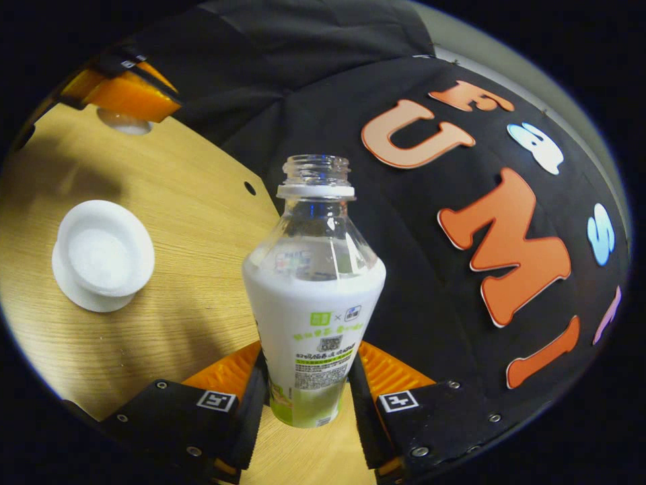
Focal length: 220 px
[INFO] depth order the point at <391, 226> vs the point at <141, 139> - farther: point at <391, 226>
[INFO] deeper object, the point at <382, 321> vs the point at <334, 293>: point at <382, 321>
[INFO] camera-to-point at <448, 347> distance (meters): 0.358
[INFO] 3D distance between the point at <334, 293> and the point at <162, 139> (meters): 0.497
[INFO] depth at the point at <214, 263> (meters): 0.272
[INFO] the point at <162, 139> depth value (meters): 0.309
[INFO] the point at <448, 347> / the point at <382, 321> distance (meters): 0.176
